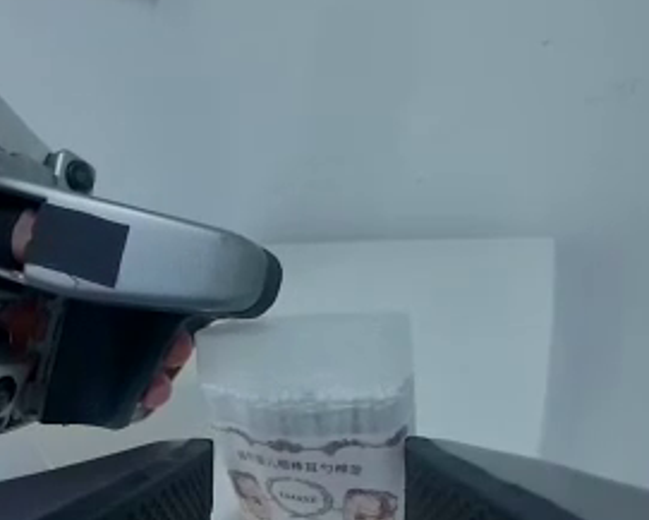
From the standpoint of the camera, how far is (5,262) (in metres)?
0.093

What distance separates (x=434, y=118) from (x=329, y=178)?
0.253m

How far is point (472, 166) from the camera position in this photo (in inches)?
23.64

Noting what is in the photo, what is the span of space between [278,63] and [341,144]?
0.249 metres

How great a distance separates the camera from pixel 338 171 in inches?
29.36

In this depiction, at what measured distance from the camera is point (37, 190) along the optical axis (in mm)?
90

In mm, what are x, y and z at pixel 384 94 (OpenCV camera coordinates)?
(115, -315, 651)

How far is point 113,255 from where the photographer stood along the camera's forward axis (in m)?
0.090

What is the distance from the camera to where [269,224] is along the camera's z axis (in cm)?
88.6

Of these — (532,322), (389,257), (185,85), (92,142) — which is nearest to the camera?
(532,322)

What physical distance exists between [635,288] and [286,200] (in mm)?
723

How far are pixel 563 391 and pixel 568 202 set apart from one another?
1.161 feet

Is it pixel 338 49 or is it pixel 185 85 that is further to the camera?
pixel 185 85

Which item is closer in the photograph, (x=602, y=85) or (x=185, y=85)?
(x=602, y=85)

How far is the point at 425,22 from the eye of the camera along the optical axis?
57.1 centimetres

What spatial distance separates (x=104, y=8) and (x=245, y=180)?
26.60 inches

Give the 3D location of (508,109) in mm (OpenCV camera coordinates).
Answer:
(308, -252, 543)

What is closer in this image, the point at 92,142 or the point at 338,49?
the point at 338,49

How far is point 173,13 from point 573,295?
4.024ft

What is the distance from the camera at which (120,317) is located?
12.1cm

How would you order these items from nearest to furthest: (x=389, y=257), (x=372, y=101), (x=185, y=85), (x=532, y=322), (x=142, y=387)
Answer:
(x=142, y=387) → (x=532, y=322) → (x=389, y=257) → (x=372, y=101) → (x=185, y=85)

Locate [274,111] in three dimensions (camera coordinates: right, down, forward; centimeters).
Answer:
(-11.5, -34.3, 79.3)

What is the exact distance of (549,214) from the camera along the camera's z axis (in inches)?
21.62
